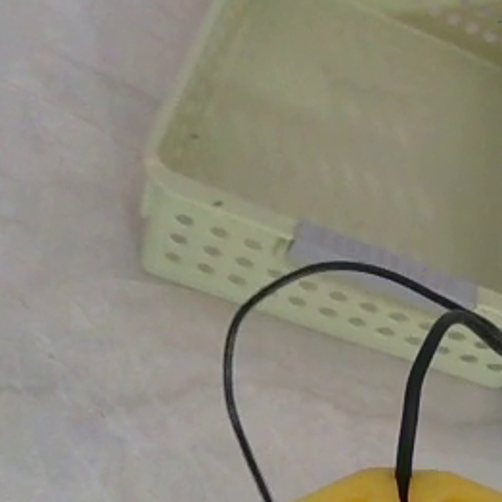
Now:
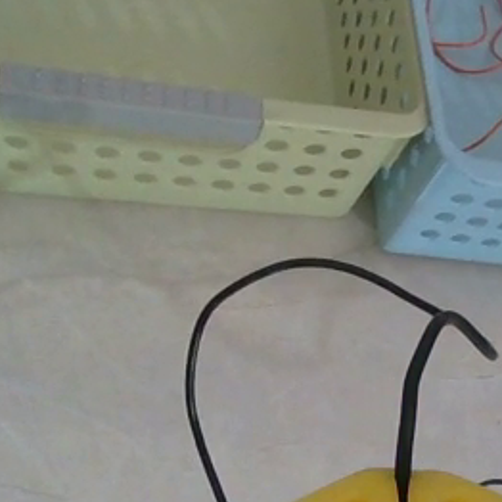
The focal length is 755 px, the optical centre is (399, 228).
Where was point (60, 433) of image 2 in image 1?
out of view
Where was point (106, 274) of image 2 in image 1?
[306, 392]
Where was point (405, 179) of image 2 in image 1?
out of view
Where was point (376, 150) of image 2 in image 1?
out of view
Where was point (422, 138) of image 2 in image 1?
out of view
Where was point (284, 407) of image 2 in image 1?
out of view
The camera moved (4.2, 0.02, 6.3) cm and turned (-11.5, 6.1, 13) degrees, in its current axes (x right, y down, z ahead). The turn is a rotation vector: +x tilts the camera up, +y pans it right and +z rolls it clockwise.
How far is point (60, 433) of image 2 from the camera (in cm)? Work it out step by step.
Match in image 1: out of view, so can't triangulate
Depth by eye ≈ 25.3 cm
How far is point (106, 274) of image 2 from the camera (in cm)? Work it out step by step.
Match in image 1: (306, 392)
Lens distortion: small
Without the rotation = (306, 392) rotated by (11.5, -6.1, -13) degrees = (249, 266)
Parallax in x = 249 - 106 = 143 px
Pixels from centre = 249 - 399 = -150 px
Depth = (focal length * move right - pixels from centre * move ahead) / parallax = (755 * 4.2 - (-150) * 6.3) / 143 = (3171 - (-945)) / 143 = 4116 / 143 = 28.8 cm
